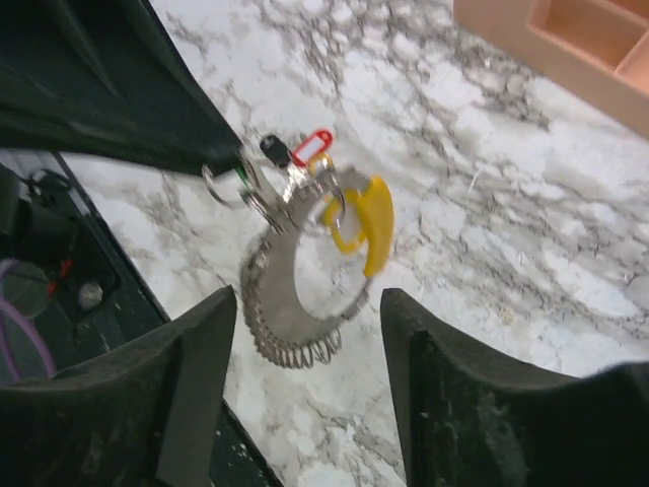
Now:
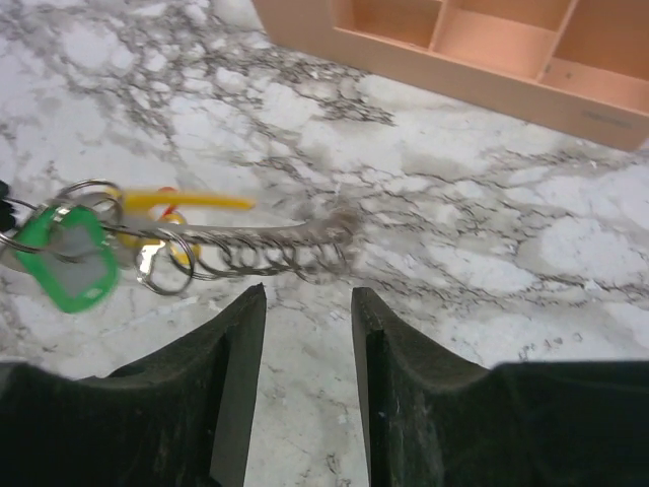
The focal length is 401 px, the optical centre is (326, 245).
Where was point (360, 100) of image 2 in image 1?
[524, 99]
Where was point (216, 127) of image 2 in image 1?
[381, 88]
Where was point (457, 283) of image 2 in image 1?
[561, 292]
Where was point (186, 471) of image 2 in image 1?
on the gripper
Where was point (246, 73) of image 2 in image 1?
[423, 45]
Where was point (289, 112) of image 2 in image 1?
[452, 92]
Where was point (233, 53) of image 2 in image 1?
[416, 23]
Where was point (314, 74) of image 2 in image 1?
[487, 63]
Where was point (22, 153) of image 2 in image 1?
[209, 66]
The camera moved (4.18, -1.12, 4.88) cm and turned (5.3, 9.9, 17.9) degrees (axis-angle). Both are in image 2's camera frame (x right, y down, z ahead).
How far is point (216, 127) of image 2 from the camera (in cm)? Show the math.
Match in image 1: (381, 88)
Lens distortion: small
With the camera's turn undone = (381, 88) rotated by (-5.3, -9.9, -17.9) degrees = (268, 130)
Shift in x = 268 - 216 = 52 px
Pixels from centre = 268 - 326 = -58 px
Depth = (focal length × move right - pixels from centre × move ahead) / shift = (401 × 4.18 - (-58) × 4.88) / 52 = (1676.18 - (-283.04)) / 52 = 1959.22 / 52 = 37.7 cm
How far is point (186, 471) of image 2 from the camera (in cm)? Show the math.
Match in image 1: it moves with the camera, so can't triangulate
Depth ≈ 6.9 cm
